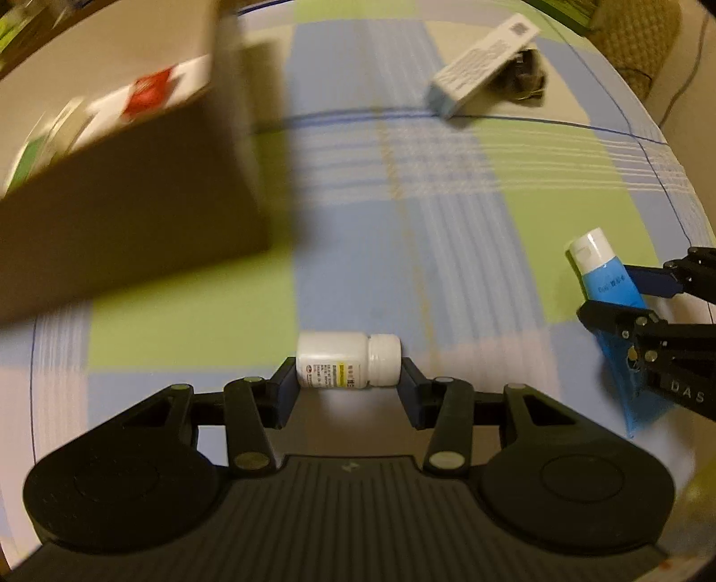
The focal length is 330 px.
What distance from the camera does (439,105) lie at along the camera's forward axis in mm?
223

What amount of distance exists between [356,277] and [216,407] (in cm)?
11.4

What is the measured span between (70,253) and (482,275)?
0.749ft

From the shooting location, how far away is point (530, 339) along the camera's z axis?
17.5cm

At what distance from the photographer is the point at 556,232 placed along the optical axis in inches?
7.87

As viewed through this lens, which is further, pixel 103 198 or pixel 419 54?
pixel 419 54

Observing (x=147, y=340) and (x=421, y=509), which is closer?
(x=421, y=509)

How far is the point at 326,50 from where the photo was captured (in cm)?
26.2

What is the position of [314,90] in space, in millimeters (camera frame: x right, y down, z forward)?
(-29, -159, 241)

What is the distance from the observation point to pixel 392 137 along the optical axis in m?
0.225

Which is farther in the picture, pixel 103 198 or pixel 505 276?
pixel 505 276

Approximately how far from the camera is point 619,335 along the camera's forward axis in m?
0.140

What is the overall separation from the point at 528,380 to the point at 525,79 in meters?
0.235

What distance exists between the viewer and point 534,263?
19.1cm

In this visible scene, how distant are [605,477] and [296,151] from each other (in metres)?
0.237

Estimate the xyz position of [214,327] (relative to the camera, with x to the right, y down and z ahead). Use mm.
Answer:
(-77, 25, 177)

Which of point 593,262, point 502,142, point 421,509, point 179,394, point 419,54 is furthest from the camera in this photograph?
point 419,54

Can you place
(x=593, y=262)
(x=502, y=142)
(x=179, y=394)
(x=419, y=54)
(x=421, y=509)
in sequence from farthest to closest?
(x=419, y=54)
(x=502, y=142)
(x=593, y=262)
(x=179, y=394)
(x=421, y=509)

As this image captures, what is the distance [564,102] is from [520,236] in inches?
7.57

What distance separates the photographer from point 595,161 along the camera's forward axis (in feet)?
0.739

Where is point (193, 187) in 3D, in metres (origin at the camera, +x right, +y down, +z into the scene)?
(-0.061, -0.038, 0.117)

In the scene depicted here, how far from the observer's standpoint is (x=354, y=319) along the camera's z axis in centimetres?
18.0

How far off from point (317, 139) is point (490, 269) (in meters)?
0.148
